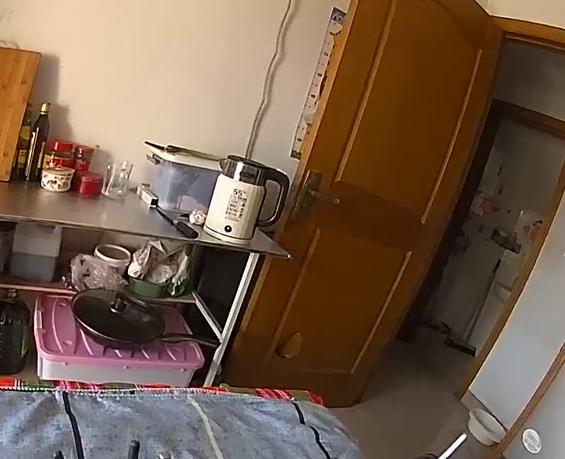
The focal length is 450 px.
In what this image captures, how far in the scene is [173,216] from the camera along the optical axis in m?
1.345

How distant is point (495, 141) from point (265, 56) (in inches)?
96.78

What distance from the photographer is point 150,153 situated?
1430 millimetres

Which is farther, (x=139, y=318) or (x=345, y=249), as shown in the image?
(x=345, y=249)

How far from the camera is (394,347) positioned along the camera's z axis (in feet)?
10.200

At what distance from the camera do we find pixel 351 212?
1603 millimetres

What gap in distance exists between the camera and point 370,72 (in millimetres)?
1449

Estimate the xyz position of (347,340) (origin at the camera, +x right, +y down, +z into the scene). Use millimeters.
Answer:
(287, 458, 1860)

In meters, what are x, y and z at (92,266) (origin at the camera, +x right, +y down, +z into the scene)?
(-0.631, 0.108, 1.398)

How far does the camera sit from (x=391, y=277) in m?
1.842

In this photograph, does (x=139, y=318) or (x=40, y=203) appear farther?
(x=139, y=318)

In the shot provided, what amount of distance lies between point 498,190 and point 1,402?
3853 millimetres

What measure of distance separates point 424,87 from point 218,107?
0.769 m

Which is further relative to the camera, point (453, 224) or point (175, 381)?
point (453, 224)

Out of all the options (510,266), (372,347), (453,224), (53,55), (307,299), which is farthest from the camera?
(510,266)

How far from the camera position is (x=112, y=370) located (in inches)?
46.68

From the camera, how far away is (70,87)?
132.9cm

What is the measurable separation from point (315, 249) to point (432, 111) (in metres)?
0.730

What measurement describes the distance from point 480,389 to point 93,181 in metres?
2.626

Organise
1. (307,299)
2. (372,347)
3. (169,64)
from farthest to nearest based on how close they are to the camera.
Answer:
(372,347), (307,299), (169,64)

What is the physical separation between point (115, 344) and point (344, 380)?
1.138m

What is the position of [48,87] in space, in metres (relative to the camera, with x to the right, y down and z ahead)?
(-0.720, -0.518, 1.289)

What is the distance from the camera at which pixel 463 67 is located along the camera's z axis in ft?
5.391
